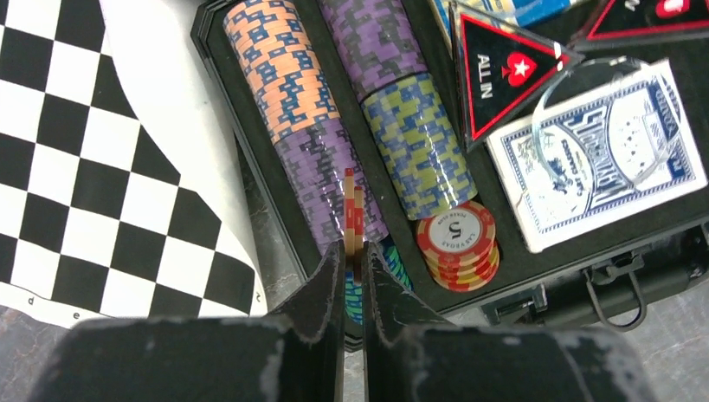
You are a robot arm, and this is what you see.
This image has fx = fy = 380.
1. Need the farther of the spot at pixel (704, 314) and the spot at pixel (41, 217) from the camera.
spot at pixel (41, 217)
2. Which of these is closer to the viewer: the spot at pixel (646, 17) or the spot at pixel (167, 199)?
spot at pixel (646, 17)
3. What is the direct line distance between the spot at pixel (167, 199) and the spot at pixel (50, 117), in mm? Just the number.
103
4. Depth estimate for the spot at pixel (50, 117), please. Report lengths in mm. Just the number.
269
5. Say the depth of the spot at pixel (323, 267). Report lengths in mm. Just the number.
111
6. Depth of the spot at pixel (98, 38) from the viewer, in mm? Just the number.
259
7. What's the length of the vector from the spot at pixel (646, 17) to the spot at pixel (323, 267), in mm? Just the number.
186
